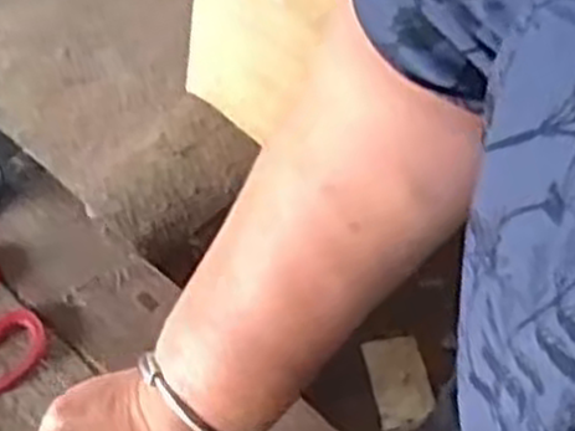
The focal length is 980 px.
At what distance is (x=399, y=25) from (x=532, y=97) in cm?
11.8

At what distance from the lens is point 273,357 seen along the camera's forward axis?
41.2 centimetres

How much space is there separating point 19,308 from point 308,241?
0.36 meters

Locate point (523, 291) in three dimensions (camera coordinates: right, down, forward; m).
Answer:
(0.060, 0.020, 0.256)

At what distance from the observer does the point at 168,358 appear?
433mm

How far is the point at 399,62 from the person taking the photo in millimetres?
382

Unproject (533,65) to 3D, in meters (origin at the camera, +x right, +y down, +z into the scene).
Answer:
(0.065, -0.039, 0.270)

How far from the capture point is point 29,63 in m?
1.61

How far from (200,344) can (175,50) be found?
1.25 m

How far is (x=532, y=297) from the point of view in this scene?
0.825ft

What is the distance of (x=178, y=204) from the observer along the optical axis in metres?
1.41

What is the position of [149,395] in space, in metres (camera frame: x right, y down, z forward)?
(-0.062, 0.081, 0.432)

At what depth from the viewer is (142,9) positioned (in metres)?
1.65

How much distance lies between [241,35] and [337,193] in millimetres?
954

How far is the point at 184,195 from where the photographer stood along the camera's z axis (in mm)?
1418

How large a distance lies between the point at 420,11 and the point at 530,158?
0.12 meters

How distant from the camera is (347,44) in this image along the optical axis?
0.41m

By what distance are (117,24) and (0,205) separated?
3.171 feet
